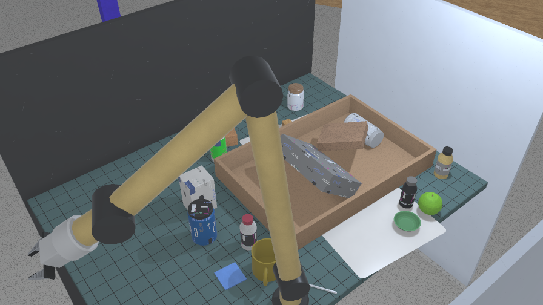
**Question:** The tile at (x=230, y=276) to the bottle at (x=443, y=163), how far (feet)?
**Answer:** 2.5 ft

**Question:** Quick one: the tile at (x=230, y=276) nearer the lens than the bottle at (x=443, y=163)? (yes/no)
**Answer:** yes

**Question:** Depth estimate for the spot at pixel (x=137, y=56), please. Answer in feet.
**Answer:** 5.0 ft

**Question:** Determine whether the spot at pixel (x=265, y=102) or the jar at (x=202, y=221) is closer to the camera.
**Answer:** the spot at pixel (x=265, y=102)

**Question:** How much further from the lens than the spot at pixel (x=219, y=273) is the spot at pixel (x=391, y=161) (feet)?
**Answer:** 1.1 ft

